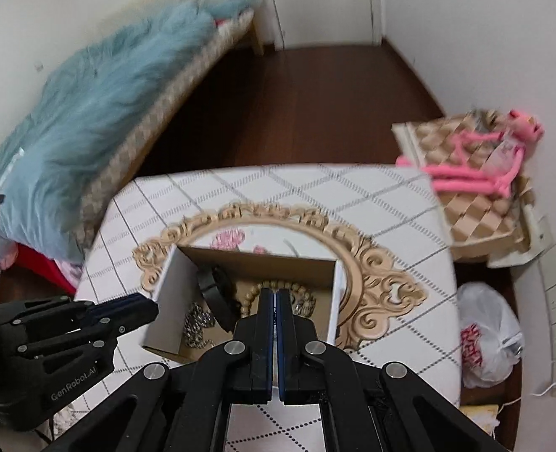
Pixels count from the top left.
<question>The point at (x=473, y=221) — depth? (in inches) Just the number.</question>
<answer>20.3</answer>
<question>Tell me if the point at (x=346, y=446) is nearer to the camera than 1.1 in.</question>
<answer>no</answer>
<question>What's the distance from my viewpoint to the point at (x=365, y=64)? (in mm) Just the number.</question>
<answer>1512</answer>
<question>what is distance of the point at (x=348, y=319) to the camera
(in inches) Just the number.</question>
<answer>10.3</answer>
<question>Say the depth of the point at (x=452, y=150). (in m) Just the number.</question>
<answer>0.629</answer>
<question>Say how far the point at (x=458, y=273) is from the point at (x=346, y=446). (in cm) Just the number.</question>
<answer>78.9</answer>
